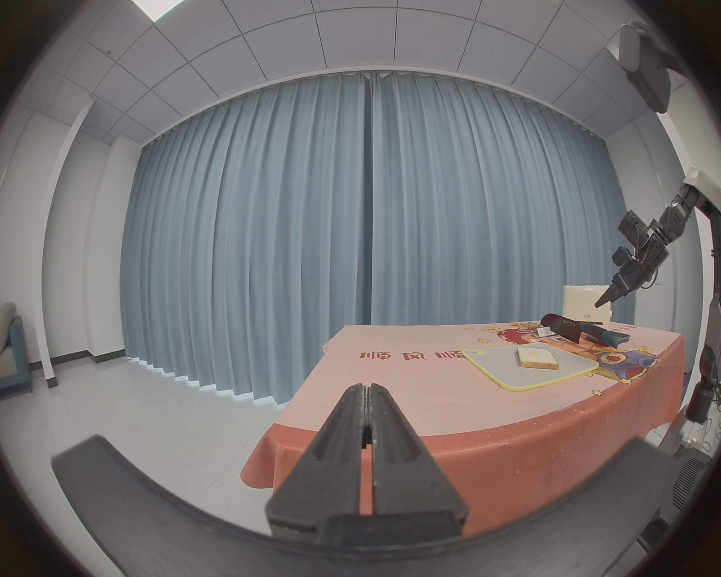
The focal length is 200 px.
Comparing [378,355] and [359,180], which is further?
[359,180]

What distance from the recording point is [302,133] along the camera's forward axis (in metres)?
1.216

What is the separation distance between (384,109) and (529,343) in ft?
5.632

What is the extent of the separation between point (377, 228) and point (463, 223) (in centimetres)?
57.3

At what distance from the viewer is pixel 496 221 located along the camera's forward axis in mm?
1120

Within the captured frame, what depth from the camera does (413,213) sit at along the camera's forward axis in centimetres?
116.0

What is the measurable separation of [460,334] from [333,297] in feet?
2.592

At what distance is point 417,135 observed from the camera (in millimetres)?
1162

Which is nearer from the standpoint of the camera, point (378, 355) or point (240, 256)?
point (378, 355)

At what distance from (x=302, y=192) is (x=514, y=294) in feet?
5.249

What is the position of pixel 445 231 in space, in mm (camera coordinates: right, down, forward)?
(538, -356, 1157)

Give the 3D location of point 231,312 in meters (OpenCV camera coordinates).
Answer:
(-0.939, 0.184, 1.243)

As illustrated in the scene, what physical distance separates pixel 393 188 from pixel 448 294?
2.537 ft

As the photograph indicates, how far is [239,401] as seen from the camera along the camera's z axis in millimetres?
1212

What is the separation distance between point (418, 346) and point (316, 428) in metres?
0.364

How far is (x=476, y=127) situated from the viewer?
3.625 ft

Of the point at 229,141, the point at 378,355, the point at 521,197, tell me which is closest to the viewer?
the point at 378,355

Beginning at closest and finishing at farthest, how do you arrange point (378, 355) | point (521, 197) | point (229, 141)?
point (378, 355), point (521, 197), point (229, 141)

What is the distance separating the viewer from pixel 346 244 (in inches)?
46.87

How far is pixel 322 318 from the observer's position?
119.0 centimetres

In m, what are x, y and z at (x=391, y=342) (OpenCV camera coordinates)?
(0.086, 0.156, 0.541)

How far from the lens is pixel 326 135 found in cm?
119.4
